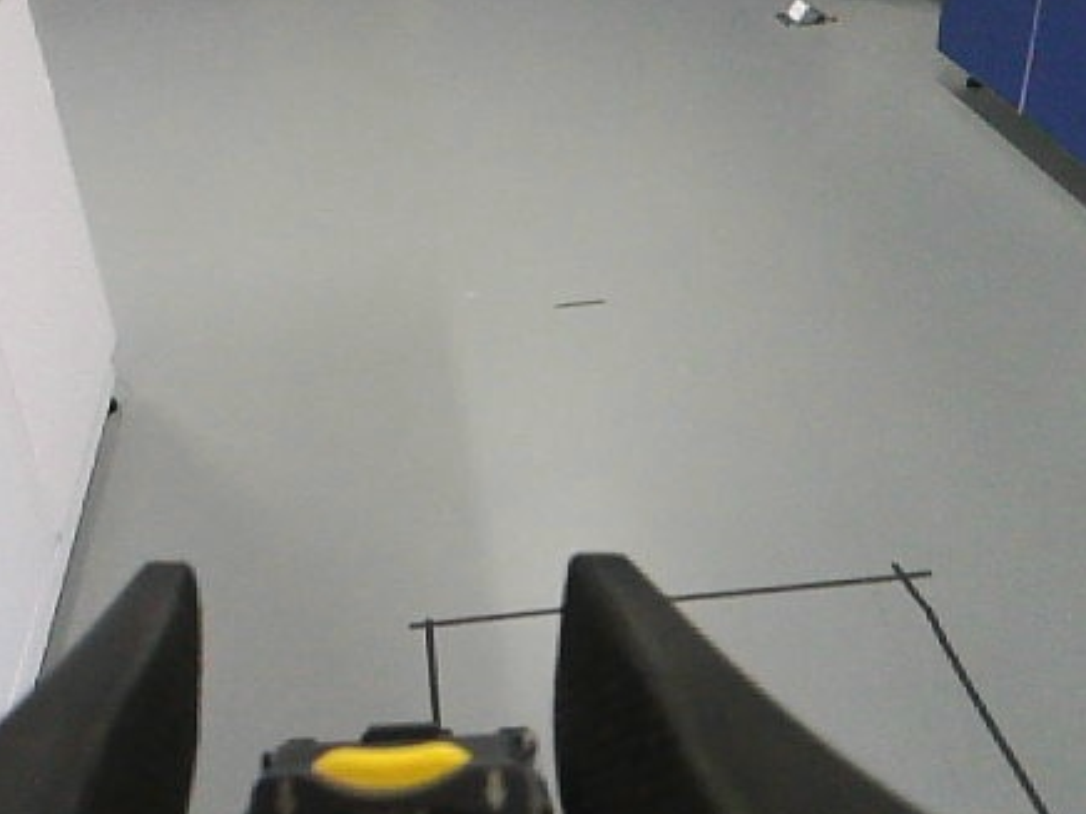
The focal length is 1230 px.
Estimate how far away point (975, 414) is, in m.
1.746
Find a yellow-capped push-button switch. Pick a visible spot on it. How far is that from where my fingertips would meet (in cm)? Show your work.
Where the fingertips would meet: pixel (386, 642), depth ~ 12.0 cm
Yellow-capped push-button switch: pixel (359, 767), depth ~ 10.9 cm
Ahead = object depth - fingertip depth = 10.9 - 12.0 = -1.1 cm
Right of the fingertips ~ -0.2 cm
Down from the fingertips ~ 0.8 cm
Total distance = sqrt(ahead**2 + right**2 + down**2) = sqrt((-1.1)**2 + (-0.2)**2 + 0.8**2) = 1.4 cm
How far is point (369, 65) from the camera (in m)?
3.294
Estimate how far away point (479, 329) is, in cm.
207.4
